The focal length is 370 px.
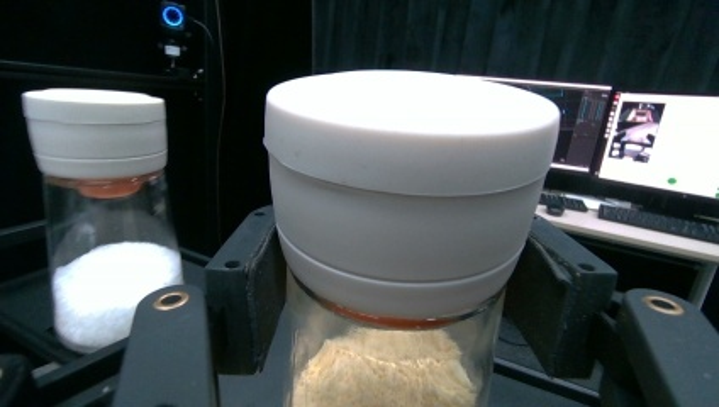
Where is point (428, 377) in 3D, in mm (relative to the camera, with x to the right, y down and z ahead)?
(13, 33, 71)

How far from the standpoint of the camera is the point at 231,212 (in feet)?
4.70

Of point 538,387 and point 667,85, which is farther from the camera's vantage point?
point 667,85

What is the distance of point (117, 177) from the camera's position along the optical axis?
0.17 metres

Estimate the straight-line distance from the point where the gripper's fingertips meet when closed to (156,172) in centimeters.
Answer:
13.1

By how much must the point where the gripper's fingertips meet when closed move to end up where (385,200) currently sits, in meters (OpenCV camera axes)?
(-0.005, -0.009, -0.057)

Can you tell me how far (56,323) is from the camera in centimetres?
18.6

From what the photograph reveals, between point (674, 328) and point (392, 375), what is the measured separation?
4.7 centimetres

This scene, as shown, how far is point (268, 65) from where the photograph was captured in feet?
4.15

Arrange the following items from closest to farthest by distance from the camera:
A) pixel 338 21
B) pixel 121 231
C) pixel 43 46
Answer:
pixel 121 231, pixel 43 46, pixel 338 21

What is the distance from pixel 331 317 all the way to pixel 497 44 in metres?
2.12

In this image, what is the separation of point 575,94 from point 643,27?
0.40 m

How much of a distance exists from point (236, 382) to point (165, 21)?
1259 mm

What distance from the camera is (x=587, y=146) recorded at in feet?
5.25

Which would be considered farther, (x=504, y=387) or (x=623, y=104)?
(x=623, y=104)

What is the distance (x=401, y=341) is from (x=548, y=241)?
0.04 metres

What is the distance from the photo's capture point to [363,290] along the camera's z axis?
2.52 inches

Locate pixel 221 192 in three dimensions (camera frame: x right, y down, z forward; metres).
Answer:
(-0.521, -0.046, 1.395)

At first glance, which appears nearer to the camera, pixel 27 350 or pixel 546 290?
pixel 546 290

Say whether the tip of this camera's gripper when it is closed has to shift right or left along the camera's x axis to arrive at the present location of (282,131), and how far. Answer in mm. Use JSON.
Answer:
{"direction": "left", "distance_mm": 21}

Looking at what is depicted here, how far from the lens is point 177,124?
1.24 meters

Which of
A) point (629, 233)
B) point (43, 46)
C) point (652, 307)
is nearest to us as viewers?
point (652, 307)

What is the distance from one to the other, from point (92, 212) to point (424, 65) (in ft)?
7.01

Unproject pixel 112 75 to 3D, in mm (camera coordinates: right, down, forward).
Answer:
(-699, -368, 1038)

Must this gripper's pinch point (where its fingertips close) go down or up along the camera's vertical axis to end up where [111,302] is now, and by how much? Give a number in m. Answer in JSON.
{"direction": "down", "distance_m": 0.040}

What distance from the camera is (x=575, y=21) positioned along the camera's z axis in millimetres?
1692

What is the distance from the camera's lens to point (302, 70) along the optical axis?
123.7 centimetres
